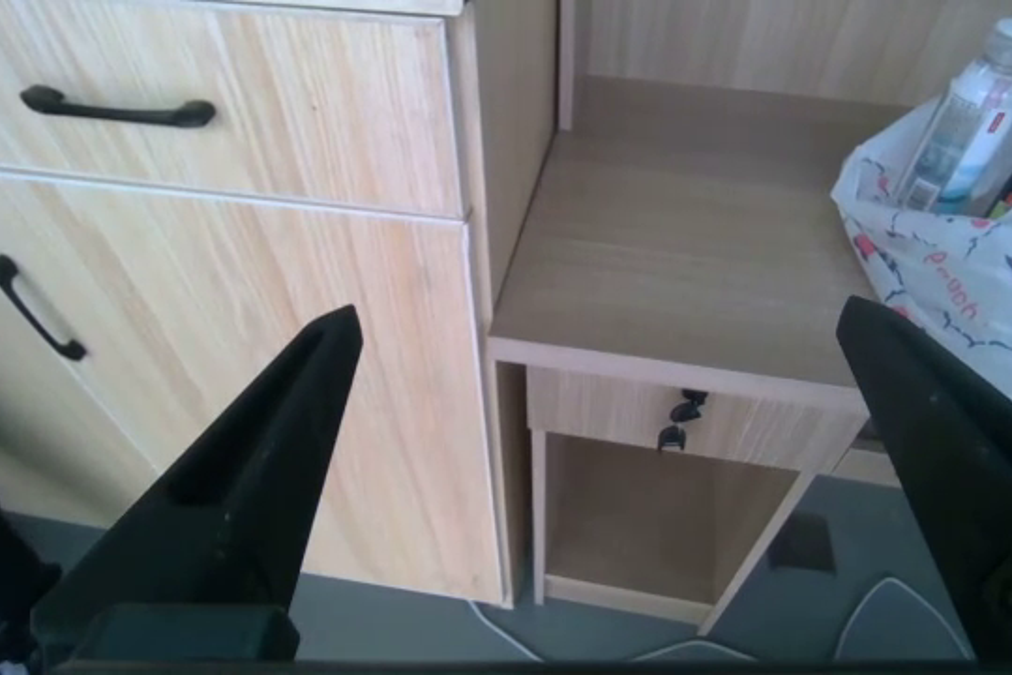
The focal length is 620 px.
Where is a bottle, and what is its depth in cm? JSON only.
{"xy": [986, 94], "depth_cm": 44.9}
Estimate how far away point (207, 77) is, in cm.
36.0
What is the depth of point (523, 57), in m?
0.467
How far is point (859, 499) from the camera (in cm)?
112.6
